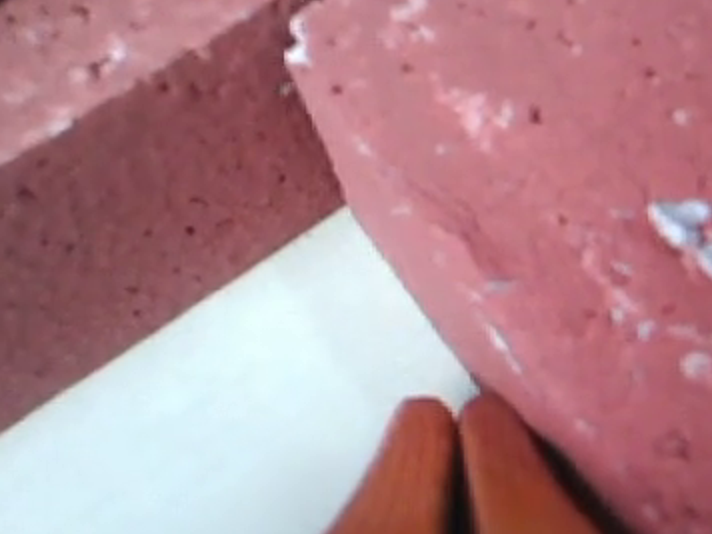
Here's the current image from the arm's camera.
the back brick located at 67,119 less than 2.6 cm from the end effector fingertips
no

